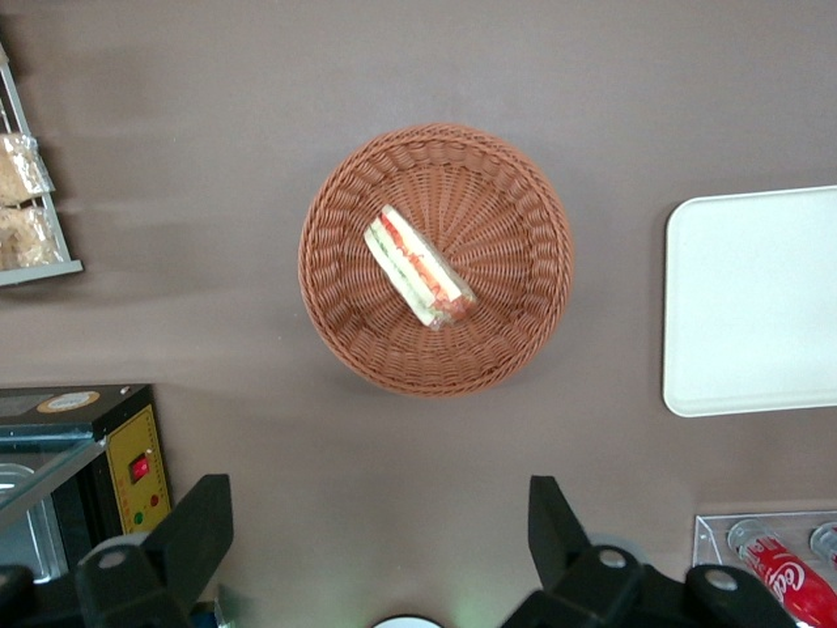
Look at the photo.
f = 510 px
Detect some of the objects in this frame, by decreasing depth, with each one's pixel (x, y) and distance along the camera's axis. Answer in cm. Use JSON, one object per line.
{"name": "white tray", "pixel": [751, 315], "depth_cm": 60.1}
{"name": "brown wicker basket", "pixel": [479, 199], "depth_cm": 56.2}
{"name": "red soda bottle", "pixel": [801, 590], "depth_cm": 55.9}
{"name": "packaged bread", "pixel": [26, 238], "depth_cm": 55.3}
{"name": "clear plastic bin", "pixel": [33, 540], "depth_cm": 54.8}
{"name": "packaged bread", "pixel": [427, 283], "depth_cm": 48.5}

